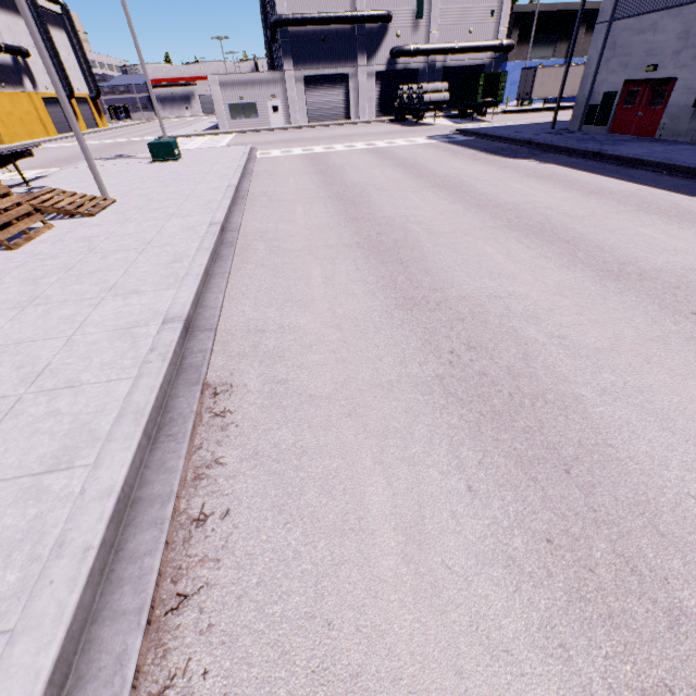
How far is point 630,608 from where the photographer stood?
7.66 ft

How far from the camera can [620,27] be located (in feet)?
58.7

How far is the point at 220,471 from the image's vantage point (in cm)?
338

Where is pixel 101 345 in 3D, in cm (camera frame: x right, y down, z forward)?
(-341, -4, 481)

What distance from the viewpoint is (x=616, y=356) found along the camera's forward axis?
443cm

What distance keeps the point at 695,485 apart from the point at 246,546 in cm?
384

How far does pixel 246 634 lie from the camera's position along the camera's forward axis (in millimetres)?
2334

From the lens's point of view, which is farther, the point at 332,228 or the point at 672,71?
the point at 672,71

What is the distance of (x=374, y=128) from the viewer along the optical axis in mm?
33125

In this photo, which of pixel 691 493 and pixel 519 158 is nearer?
pixel 691 493

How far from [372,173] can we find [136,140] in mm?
35621

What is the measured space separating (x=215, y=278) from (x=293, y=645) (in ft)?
20.0

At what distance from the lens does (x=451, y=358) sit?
4.58 metres

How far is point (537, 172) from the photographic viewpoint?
13.5 metres

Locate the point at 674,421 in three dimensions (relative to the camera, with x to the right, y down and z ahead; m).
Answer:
(3.34, 0.75, 3.56)

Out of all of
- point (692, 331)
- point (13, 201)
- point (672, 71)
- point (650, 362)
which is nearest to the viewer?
point (650, 362)

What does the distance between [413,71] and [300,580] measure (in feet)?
165

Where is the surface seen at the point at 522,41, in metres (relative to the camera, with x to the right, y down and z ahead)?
(24.12, -42.31, 48.09)

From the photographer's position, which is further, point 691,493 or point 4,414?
point 4,414

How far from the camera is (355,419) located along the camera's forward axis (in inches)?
150

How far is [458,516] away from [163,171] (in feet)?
66.4

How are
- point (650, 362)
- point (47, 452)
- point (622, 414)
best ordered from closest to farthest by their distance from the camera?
point (47, 452) < point (622, 414) < point (650, 362)

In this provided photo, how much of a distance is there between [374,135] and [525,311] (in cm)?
2828
